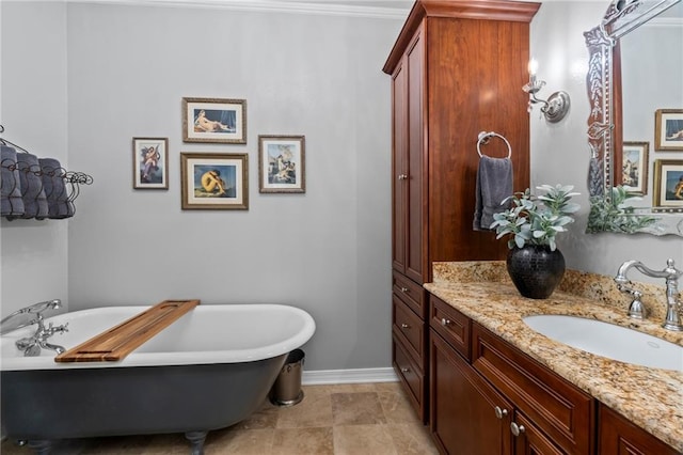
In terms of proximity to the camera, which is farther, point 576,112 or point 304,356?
point 304,356

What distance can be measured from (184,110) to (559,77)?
231cm

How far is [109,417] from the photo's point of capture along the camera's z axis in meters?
1.45

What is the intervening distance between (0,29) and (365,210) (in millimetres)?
2367

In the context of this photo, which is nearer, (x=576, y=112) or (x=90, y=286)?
(x=576, y=112)

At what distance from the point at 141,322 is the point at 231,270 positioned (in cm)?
63

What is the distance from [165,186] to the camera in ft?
7.32

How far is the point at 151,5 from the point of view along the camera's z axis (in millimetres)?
2205

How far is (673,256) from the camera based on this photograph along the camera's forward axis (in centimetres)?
106

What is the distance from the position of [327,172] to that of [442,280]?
45.9 inches

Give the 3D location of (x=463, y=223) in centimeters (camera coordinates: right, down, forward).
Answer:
(65, -2, 166)

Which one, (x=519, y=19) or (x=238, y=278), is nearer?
(x=519, y=19)

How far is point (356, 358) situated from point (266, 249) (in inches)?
42.2

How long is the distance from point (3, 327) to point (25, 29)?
1.74 metres

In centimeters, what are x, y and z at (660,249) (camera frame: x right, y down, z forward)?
(112, 8, 110)

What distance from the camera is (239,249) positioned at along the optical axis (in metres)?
2.30

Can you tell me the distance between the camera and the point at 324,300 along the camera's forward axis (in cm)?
235

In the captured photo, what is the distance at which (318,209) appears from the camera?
233cm

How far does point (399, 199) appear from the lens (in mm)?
2119

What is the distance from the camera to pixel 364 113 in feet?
7.67

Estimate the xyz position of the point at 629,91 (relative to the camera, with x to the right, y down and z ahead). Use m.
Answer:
(1.12, -0.53, 1.22)
